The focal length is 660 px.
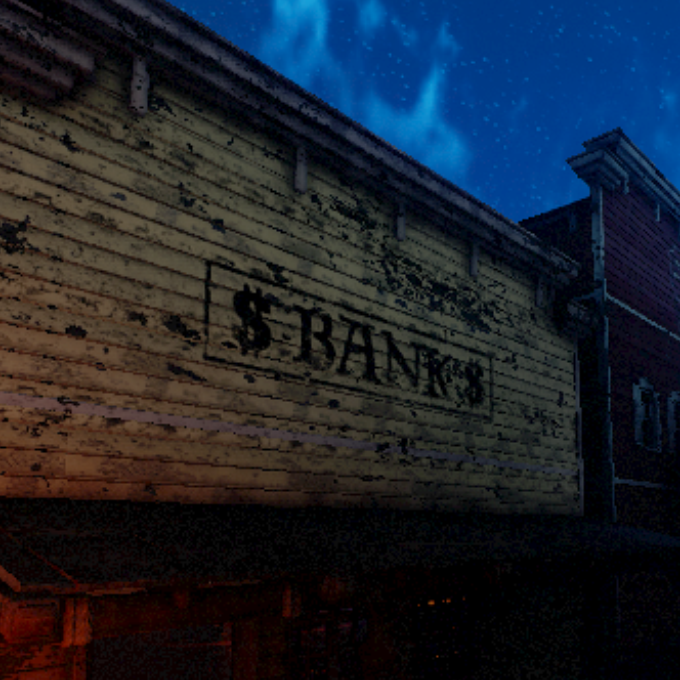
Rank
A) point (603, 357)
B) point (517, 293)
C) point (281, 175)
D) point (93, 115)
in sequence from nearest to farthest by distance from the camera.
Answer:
1. point (93, 115)
2. point (281, 175)
3. point (517, 293)
4. point (603, 357)

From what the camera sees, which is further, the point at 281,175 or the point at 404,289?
the point at 404,289

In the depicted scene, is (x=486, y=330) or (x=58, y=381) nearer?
(x=58, y=381)

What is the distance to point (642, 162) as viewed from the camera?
15.7m

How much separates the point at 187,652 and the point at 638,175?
569 inches

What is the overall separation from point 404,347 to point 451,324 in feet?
3.80

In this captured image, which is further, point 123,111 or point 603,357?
point 603,357

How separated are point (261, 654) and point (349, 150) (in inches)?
235

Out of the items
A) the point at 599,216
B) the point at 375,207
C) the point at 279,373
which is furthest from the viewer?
the point at 599,216

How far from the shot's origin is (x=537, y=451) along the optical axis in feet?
35.0

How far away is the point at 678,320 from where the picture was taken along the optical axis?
55.0 feet

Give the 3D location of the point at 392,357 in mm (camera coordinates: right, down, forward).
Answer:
(725, 259, 8704)

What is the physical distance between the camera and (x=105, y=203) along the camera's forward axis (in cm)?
654

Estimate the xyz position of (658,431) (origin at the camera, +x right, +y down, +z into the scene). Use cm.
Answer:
(755, 213, 1450)

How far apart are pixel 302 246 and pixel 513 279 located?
4.57 metres

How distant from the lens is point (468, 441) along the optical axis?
9439 mm

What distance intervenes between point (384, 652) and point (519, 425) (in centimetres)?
598

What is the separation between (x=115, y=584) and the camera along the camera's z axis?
3.50 metres

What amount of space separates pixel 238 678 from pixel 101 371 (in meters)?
3.24

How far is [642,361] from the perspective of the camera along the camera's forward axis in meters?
14.6

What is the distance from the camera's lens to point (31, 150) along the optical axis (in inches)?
244

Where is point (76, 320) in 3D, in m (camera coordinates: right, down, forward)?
(-2.21, -0.12, 6.11)

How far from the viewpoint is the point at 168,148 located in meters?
7.13
